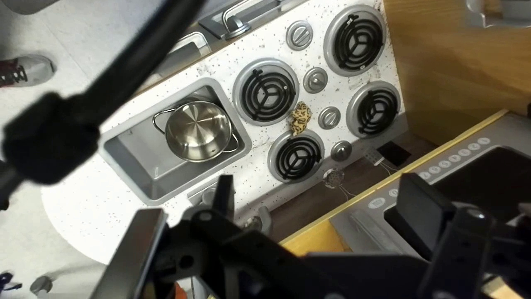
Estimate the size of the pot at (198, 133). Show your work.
Actual size: about 13.1 cm
Opposite edges: (166, 142), (229, 120)
Size in the image = sqrt((229 - 166)^2 + (142 - 120)^2) = 67 px
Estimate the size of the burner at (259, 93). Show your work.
Actual size: about 12.9 cm
Opposite edges: (235, 102), (297, 81)
Size in the image = sqrt((297 - 235)^2 + (102 - 81)^2) = 65 px
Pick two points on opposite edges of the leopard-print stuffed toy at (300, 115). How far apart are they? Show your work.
Actual size: about 6.6 cm
Opposite edges: (293, 133), (306, 104)
Size in the image = sqrt((306 - 293)^2 + (133 - 104)^2) = 32 px
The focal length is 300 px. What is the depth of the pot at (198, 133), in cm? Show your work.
Depth = focal length * actual size / size in the image = 300 * 13.1 / 67 = 58.7 cm
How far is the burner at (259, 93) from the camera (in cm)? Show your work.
Depth = focal length * actual size / size in the image = 300 * 12.9 / 65 = 59.5 cm
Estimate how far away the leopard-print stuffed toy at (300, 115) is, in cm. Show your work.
Depth = focal length * actual size / size in the image = 300 * 6.6 / 32 = 61.9 cm
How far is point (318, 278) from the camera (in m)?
0.07
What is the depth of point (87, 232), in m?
0.61
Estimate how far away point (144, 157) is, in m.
0.64
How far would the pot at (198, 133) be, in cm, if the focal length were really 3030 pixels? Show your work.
Depth = focal length * actual size / size in the image = 3030 * 13.1 / 67 = 592.4 cm
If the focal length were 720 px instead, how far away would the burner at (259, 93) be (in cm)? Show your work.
Depth = focal length * actual size / size in the image = 720 * 12.9 / 65 = 142.9 cm
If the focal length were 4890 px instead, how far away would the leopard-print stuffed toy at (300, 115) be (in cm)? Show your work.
Depth = focal length * actual size / size in the image = 4890 * 6.6 / 32 = 1008.6 cm
